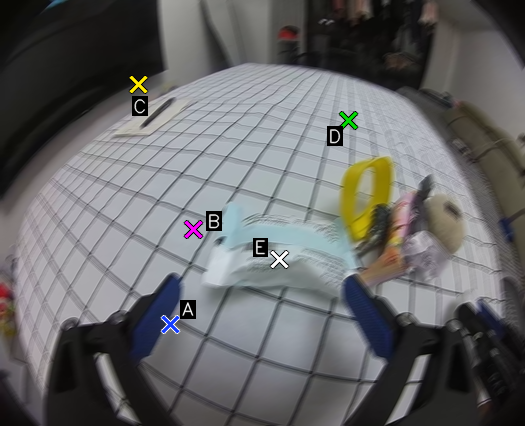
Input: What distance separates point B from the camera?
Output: approximately 17.9 centimeters
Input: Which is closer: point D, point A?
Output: point A
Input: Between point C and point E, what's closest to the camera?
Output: point E
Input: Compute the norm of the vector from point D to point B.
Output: approximately 35.7 centimeters
